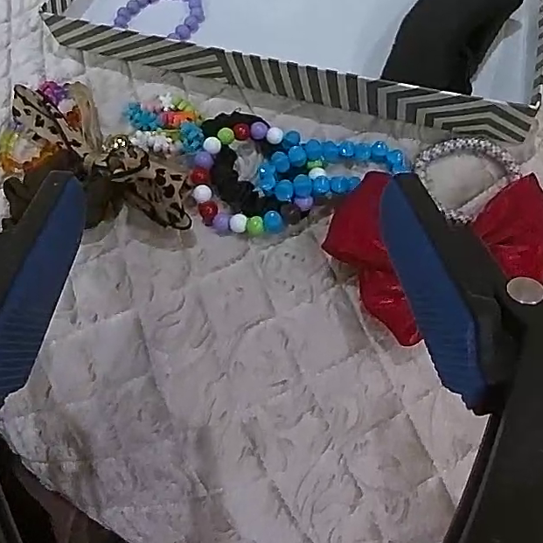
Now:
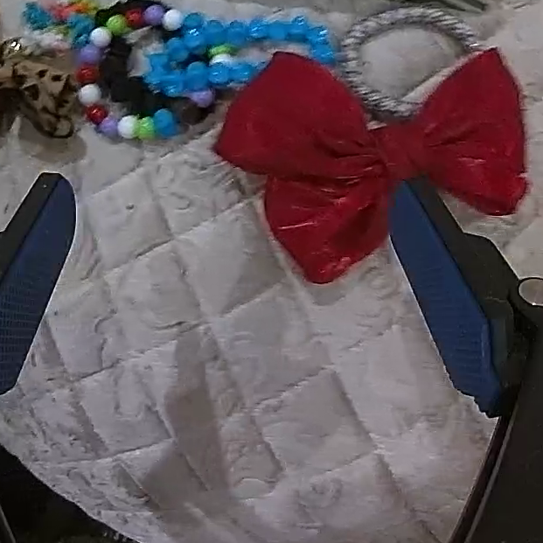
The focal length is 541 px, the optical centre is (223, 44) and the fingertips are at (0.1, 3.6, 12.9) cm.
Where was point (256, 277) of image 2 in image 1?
[348, 345]
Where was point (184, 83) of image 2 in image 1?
[292, 191]
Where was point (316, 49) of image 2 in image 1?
[393, 168]
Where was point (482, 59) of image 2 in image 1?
[522, 181]
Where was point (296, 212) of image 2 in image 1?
[382, 295]
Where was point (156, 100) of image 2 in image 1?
[266, 203]
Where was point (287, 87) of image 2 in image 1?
[381, 200]
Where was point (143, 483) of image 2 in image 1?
[232, 518]
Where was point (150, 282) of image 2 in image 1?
[258, 350]
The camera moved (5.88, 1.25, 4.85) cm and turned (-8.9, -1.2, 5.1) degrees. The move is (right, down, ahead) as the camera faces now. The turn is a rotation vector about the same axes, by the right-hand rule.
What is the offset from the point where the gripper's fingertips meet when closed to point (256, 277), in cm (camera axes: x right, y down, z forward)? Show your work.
Match in image 1: (348, 345)
Lens distortion: too large to triangulate
Depth by eye ~ 18.1 cm
Right of the camera ~ 1.2 cm
Down from the camera ~ 8.4 cm
Offset = (right, down, depth) - fingertips = (1.2, 8.4, 18.1) - (0.1, 3.6, 12.9) = (1.1, 4.8, 5.2) cm
Between the fingers? no
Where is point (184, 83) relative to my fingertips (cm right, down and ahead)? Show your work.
Match in image 1: (292, 191)
Lens distortion: small
Without the rotation = (292, 191) rotated by (8.9, 1.2, -5.1) degrees = (310, 97)
Parallax in x = 310 - 184 = 126 px
Pixels from centre = 310 - 223 = 87 px
Depth = (focal length * move right - pixels from centre * move ahead) / parallax = (541 * 5.88 - 87 * 4.85) / 126 = (3181.08 - 421.95) / 126 = 2759.13 / 126 = 21.9 cm
Right of the camera = (x - centre x) * depth / focal length = (184 - 223) * 21.9 / 541 = -1.6 cm
Down from the camera = (y - centre y) * depth / focal length = (83 - 44) * 21.9 / 541 = 1.6 cm
Offset = (right, down, depth) - fingertips = (-1.6, 1.6, 21.9) - (0.1, 3.6, 12.9) = (-1.7, -2.0, 9.0) cm
Between the fingers? no
